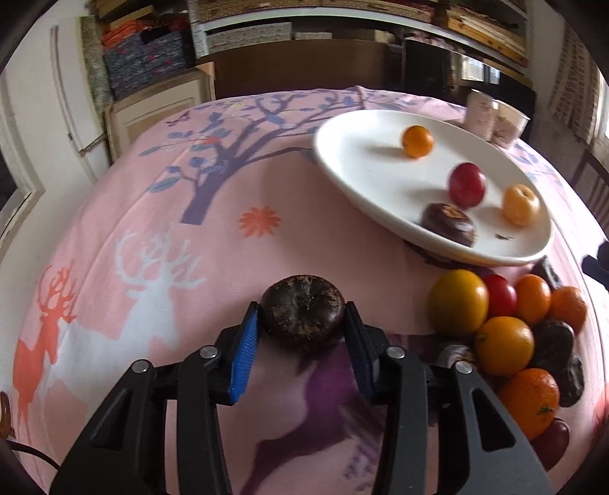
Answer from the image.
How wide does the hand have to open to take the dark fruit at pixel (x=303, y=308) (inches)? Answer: 1.5 inches
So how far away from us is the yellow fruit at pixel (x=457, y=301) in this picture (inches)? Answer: 3.7 inches
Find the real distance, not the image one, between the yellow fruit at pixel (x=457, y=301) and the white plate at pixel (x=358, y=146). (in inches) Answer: 7.6 inches
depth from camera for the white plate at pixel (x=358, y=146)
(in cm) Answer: 22.9 centimetres
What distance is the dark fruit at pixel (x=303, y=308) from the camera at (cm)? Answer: 10.4 centimetres
